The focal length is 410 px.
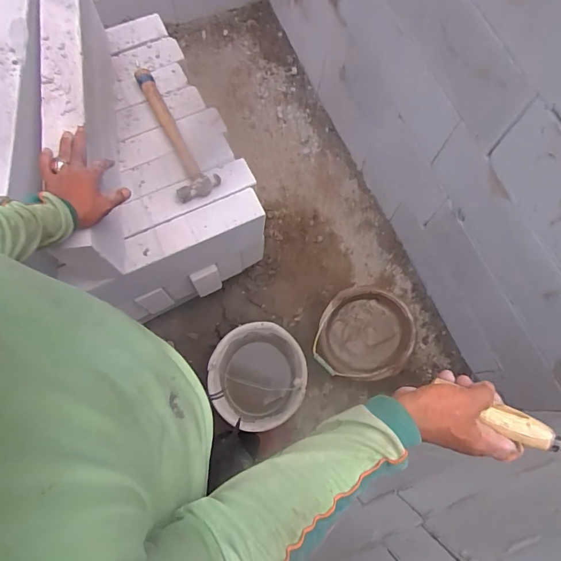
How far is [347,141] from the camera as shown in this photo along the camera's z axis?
153.4 centimetres

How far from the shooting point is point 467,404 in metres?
0.42

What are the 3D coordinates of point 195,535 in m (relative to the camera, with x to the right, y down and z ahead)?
(-0.074, 0.223, 0.361)

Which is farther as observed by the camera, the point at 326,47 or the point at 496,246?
the point at 326,47

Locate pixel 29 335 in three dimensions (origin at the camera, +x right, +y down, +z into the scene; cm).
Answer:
(-16.5, 3.6, 27.2)

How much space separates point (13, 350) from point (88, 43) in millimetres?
843

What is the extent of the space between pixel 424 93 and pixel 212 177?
57.0cm

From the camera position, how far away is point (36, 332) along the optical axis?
28.2cm

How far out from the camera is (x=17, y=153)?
89.1cm

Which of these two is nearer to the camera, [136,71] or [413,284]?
[136,71]

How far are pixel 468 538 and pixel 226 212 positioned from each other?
726 millimetres

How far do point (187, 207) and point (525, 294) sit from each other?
2.589ft

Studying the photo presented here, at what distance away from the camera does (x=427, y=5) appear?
908 mm

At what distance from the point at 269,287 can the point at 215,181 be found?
592mm

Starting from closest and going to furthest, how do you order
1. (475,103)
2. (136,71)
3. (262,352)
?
1. (475,103)
2. (136,71)
3. (262,352)

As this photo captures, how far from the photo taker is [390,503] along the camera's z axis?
84.3cm

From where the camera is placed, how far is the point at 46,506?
203mm

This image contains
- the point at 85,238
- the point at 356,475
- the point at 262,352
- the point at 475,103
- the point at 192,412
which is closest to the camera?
the point at 356,475

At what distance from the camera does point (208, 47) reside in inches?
65.43

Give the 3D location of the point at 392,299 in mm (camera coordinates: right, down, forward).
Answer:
(340, 59, 1258)

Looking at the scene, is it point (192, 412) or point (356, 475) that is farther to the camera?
point (192, 412)

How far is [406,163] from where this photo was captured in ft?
4.08

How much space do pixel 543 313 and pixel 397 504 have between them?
519 millimetres
